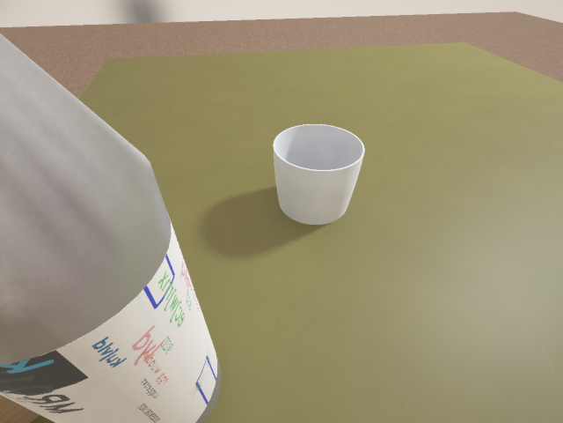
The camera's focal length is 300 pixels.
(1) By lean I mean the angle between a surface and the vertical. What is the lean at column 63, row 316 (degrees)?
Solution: 0
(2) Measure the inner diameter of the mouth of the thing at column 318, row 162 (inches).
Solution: 3.0
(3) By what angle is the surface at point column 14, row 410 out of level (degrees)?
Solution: 90
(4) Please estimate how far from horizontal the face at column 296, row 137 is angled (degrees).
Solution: 88
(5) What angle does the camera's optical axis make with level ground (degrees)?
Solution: 43
